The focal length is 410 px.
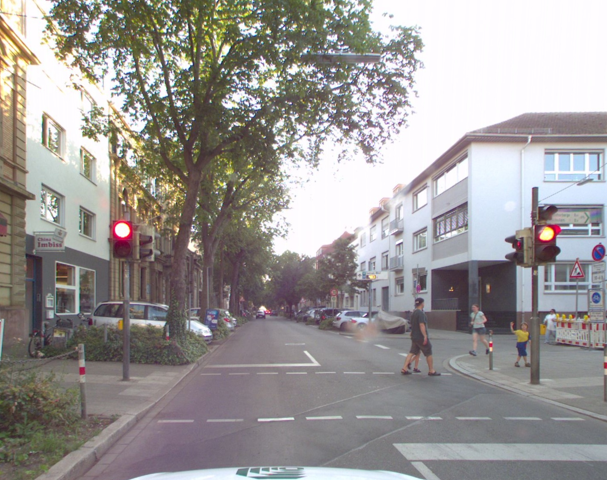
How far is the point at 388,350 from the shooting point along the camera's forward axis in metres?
14.5

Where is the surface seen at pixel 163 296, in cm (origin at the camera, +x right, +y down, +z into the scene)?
(-1159, 457, 3269)

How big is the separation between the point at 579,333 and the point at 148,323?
16249mm

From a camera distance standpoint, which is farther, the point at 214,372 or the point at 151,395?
the point at 214,372

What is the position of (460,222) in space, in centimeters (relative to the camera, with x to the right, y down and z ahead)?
(1042, -96, 2983)

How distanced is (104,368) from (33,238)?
8.12 m

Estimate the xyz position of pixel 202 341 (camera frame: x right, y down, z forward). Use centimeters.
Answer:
(-335, 329, 1303)

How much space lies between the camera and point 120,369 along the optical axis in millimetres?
8928

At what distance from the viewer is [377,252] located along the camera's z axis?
42605 mm

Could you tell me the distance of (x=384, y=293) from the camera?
40303 mm

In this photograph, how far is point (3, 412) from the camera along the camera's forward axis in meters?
4.13

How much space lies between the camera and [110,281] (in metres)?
21.8

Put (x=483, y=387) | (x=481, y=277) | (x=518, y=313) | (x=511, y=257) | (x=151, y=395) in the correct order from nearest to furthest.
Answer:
(x=151, y=395) → (x=483, y=387) → (x=511, y=257) → (x=518, y=313) → (x=481, y=277)

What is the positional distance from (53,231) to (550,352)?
17430 mm

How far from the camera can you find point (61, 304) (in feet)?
58.5

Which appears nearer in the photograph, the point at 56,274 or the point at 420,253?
the point at 56,274

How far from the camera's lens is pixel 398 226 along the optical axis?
35.2 metres

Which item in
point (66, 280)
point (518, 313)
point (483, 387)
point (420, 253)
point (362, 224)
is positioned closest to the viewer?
point (483, 387)

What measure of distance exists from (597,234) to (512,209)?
16.1 ft

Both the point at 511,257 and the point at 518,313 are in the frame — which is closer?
the point at 511,257

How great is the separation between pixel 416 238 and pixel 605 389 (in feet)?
85.7

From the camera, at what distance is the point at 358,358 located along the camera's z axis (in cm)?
1226

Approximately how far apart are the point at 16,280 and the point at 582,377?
1592 centimetres
